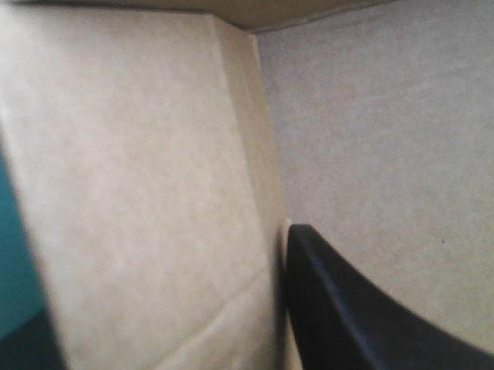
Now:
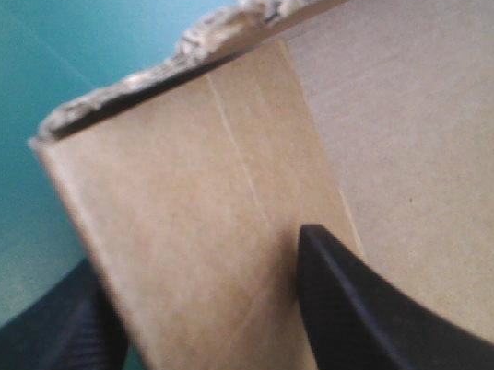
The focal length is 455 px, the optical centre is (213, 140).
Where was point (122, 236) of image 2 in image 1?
moved
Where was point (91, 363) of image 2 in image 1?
on the gripper
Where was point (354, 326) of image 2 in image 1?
on the gripper
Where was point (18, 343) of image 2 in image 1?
on the gripper
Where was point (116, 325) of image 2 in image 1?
on the gripper
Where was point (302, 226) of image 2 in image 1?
on the gripper
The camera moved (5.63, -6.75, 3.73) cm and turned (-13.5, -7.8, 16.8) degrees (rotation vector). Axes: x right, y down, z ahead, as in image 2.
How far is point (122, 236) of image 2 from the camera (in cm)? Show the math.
Same point in image 1: it moved, so can't triangulate
Estimated depth ≈ 7.8 cm
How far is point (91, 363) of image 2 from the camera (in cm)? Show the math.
Same point in image 1: it moves with the camera, so can't triangulate
Estimated depth ≈ 8.2 cm
